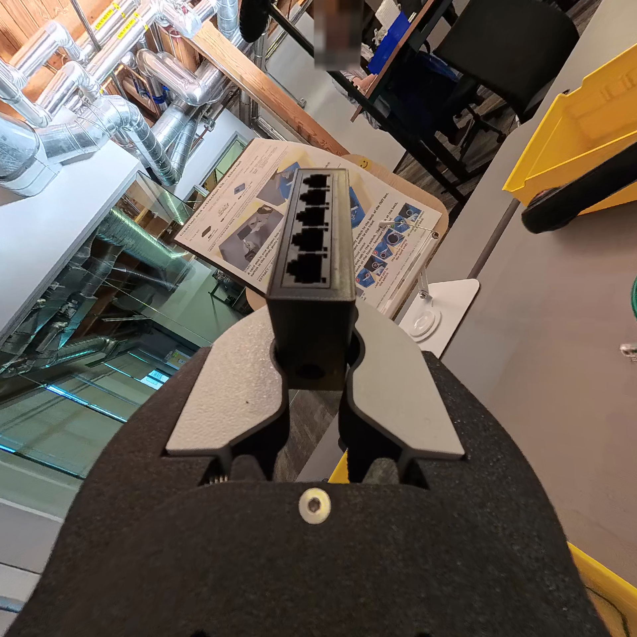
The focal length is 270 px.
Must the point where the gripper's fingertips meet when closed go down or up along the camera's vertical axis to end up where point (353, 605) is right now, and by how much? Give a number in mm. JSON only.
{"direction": "down", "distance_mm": 50}

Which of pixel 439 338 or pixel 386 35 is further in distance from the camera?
pixel 386 35

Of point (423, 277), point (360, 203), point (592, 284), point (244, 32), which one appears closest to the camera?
point (592, 284)

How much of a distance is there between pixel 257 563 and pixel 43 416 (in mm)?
5430

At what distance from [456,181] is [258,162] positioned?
2.794 m

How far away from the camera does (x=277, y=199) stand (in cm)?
48.4

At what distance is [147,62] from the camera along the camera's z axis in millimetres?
2515

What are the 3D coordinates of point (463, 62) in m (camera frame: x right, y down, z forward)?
(0.574, -1.010, 1.055)

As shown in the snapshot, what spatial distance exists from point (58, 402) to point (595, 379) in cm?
586.1

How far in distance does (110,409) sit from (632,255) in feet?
20.206

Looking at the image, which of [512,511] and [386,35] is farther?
[386,35]

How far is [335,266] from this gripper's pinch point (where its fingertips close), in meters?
0.066

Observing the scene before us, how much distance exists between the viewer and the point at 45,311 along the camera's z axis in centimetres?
288.8

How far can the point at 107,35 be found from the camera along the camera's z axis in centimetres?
210.7

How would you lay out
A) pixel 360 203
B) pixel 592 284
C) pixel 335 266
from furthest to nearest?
pixel 360 203, pixel 592 284, pixel 335 266

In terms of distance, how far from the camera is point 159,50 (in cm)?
276.1

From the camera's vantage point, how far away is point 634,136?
28.5 cm

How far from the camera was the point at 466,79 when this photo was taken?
2.252 metres

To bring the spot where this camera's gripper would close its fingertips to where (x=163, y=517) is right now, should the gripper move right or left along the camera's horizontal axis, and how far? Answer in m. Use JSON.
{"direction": "left", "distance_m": 0.026}

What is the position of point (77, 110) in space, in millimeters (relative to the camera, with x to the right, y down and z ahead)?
(-1947, -1674, 2156)

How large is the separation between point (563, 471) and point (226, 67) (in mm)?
3561

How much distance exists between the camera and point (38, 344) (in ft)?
10.660

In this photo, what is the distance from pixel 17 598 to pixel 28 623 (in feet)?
11.447

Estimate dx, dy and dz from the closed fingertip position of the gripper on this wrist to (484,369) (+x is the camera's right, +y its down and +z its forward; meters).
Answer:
(0.242, 0.082, 0.243)

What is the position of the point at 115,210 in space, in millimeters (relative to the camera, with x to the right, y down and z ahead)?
(-2472, -1318, 3252)

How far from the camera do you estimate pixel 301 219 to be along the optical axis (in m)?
0.097

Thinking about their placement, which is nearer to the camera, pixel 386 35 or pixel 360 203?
pixel 360 203
